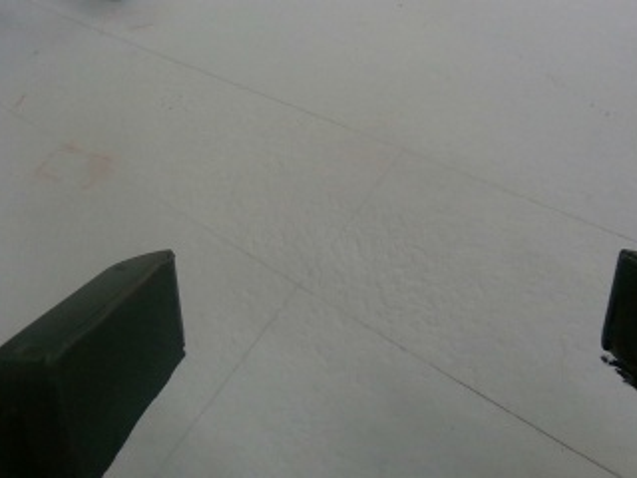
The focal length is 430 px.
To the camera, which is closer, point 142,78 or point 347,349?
point 347,349

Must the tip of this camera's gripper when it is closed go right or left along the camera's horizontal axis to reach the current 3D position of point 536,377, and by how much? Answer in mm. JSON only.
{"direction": "right", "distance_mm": 66}

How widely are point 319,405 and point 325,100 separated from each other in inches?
6.88

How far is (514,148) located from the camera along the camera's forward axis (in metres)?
0.217

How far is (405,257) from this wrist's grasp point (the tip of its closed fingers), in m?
0.088

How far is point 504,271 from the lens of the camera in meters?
0.184

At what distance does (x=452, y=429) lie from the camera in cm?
15.6

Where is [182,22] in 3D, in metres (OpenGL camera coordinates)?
(-0.103, 0.165, -0.336)

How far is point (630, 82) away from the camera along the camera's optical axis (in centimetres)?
22.6

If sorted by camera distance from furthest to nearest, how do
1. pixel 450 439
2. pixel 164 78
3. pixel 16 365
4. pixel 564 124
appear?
1. pixel 164 78
2. pixel 564 124
3. pixel 450 439
4. pixel 16 365

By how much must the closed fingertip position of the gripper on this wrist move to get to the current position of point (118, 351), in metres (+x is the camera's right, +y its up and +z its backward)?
(-0.050, -0.012, 0.039)

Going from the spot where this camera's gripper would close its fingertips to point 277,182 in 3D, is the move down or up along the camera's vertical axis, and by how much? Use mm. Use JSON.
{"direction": "up", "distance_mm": 37}

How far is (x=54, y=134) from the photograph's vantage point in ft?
0.957

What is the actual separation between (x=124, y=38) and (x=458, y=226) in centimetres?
29.2

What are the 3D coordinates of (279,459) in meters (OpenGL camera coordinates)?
(-0.014, -0.083, -0.164)

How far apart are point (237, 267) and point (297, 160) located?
7.0 centimetres

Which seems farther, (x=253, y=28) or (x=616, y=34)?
(x=253, y=28)

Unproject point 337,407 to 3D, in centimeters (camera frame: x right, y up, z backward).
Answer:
(0.8, -6.6, -16.9)

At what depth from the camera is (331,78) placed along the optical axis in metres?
0.271

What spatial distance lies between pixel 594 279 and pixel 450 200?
0.236ft

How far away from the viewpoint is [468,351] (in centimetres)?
17.0

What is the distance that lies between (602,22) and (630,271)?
0.252 m

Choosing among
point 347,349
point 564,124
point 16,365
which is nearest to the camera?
point 16,365

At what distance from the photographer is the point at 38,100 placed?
314 millimetres

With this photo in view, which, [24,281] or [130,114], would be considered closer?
[24,281]

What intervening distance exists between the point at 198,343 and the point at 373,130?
0.472 ft

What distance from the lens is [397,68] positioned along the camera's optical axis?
0.265m
